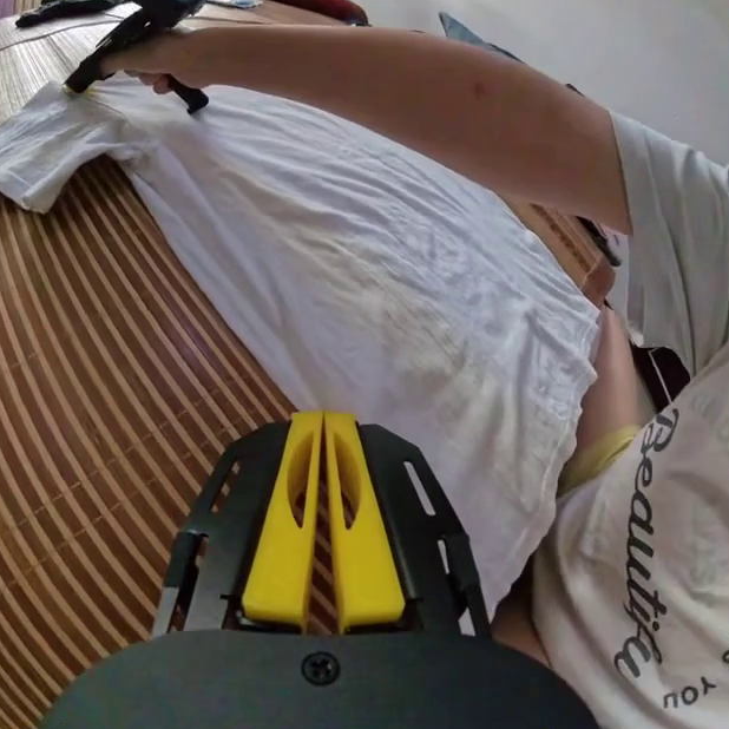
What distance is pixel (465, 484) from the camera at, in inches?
The camera is 10.5in from pixel (465, 484).
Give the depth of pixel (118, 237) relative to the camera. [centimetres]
Estimated at 21.3cm.
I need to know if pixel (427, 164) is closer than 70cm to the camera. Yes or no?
Yes.
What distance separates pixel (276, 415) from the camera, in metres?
Depth: 0.216m.
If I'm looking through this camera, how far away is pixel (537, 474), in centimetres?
Estimated at 32.3cm.
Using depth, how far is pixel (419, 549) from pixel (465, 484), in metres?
I get 0.217m.
